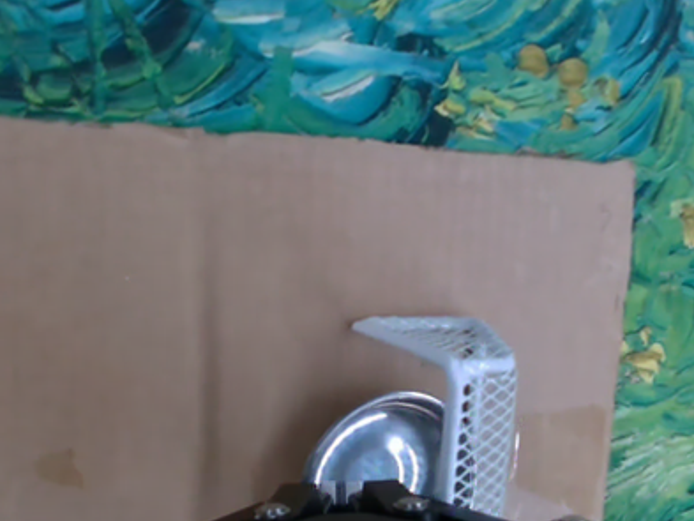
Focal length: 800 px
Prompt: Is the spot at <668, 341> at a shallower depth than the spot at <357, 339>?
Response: No

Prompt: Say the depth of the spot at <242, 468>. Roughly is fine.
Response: Roughly 0.27 meters

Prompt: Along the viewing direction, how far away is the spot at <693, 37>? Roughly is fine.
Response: Roughly 0.36 meters

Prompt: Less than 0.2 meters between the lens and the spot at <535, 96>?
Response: No

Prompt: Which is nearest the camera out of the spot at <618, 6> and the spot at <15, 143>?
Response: The spot at <15, 143>

